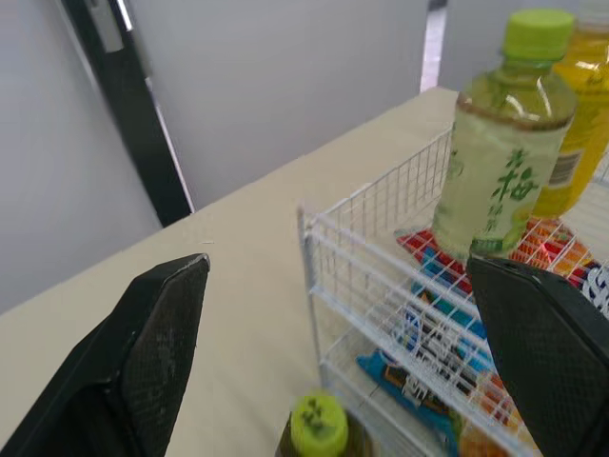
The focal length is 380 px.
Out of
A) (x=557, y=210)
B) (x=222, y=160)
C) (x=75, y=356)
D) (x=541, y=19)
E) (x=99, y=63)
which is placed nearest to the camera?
(x=75, y=356)

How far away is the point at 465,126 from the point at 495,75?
1.16 inches

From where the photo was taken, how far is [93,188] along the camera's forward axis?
632 millimetres

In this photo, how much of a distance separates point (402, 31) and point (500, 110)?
781mm

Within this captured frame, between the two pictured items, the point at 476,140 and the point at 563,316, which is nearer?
the point at 563,316

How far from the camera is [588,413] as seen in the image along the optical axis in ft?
0.199

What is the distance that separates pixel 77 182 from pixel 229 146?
27.4cm

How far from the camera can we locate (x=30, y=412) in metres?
0.056

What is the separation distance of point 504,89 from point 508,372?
0.547ft

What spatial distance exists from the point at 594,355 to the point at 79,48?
0.650 metres

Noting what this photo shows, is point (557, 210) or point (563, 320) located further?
point (557, 210)

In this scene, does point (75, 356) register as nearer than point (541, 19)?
Yes

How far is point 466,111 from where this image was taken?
211 millimetres

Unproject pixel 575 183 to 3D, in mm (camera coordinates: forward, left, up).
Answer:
(272, -197, 34)

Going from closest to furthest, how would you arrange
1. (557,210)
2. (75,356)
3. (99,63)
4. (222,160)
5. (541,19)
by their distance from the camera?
(75,356), (541,19), (557,210), (99,63), (222,160)

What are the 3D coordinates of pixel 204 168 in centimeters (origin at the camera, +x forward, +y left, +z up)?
(73.0, 19.9, 12.1)

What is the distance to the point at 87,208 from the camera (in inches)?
25.19

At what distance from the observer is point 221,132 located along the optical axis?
71.6 centimetres

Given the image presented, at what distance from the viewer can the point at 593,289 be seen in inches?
11.99

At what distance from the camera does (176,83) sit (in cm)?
61.7

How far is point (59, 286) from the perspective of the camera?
518mm

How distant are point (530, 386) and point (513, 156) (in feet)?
0.536

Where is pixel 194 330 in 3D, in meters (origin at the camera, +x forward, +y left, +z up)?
(0.089, 0.027, -0.024)
